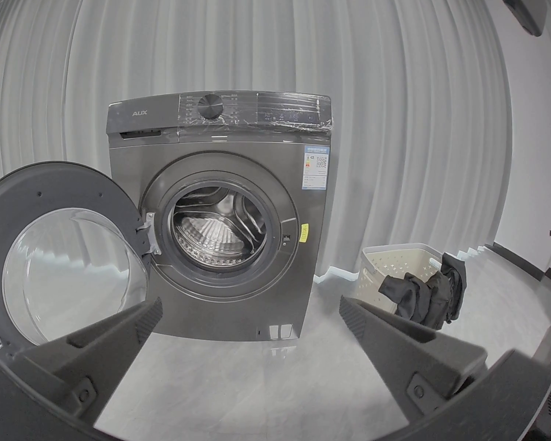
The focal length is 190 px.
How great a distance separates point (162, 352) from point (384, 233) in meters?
1.276

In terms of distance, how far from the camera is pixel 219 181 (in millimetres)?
457

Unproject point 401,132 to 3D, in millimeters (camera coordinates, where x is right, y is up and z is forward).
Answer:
(707, 466, 897)

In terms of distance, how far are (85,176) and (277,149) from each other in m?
0.429

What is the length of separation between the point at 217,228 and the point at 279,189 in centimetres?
43.8

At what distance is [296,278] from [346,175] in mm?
650

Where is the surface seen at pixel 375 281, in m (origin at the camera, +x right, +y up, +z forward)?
(0.349, -0.212, 0.621)

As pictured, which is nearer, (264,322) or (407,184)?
(264,322)

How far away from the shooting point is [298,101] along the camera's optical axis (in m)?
0.414

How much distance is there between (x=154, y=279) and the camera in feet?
1.743

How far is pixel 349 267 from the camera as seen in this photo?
1.170 meters

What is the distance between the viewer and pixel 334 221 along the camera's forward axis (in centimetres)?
104.7

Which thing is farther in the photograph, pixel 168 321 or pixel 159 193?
pixel 168 321

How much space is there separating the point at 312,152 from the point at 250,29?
785mm

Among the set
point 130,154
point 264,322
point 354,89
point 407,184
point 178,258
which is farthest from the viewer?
point 407,184

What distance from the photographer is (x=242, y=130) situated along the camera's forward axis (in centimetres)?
41.4

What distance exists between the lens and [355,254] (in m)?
1.127

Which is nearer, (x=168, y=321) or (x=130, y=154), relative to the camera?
(x=130, y=154)

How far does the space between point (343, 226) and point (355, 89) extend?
75.2 cm

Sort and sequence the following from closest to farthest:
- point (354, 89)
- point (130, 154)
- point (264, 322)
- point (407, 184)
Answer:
point (130, 154) → point (264, 322) → point (354, 89) → point (407, 184)

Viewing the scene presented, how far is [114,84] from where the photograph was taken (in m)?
0.571

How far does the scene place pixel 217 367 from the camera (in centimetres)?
57.4

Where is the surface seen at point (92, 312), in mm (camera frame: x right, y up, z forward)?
(-397, -221, 286)
